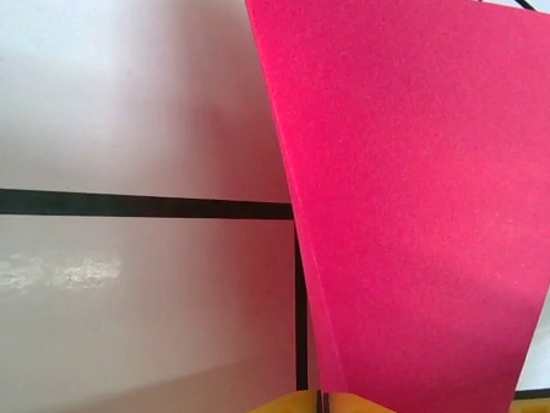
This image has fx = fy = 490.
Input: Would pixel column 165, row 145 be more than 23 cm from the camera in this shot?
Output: No.
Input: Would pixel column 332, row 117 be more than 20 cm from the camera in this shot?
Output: No.
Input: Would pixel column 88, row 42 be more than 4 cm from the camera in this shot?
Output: Yes.
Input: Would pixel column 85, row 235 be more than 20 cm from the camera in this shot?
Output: No.
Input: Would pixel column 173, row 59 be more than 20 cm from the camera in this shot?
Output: No.
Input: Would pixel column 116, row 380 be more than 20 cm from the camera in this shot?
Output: No.
